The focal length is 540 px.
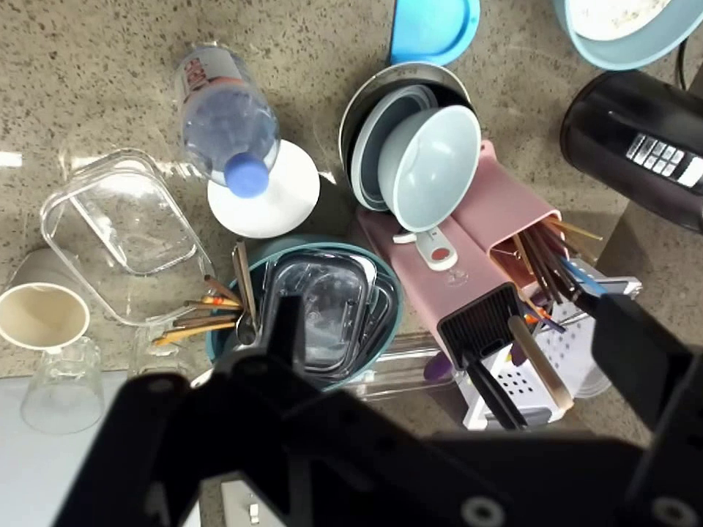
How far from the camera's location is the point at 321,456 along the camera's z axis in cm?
8.7

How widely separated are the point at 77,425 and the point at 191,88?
45.6 cm

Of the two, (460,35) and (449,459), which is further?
(460,35)

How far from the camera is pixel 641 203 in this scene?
0.67 metres

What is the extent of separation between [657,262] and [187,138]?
0.74 meters

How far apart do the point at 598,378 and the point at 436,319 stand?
1.525 ft

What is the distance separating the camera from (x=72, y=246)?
0.63 metres

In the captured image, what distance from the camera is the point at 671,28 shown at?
2.084 feet

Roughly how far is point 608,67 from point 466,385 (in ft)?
1.73

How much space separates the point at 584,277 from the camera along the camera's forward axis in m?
0.66

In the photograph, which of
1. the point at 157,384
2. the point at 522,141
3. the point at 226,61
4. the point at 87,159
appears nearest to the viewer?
the point at 157,384

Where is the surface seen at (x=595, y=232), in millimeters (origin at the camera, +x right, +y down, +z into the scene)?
(414, -53, 910)

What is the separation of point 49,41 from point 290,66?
0.775ft

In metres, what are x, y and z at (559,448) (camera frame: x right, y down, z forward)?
(0.036, 0.032, 0.094)

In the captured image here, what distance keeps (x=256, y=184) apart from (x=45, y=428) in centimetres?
48.2

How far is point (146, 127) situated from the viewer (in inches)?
23.11

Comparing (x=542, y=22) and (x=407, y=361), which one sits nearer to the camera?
(x=542, y=22)

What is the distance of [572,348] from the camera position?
90.4cm

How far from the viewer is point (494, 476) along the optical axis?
86 mm

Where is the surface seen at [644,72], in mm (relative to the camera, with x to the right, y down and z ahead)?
(414, -271, 759)

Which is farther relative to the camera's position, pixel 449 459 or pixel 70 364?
pixel 70 364

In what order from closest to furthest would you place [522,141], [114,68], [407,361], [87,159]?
[114,68] < [87,159] < [522,141] < [407,361]

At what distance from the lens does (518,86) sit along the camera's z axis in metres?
0.70
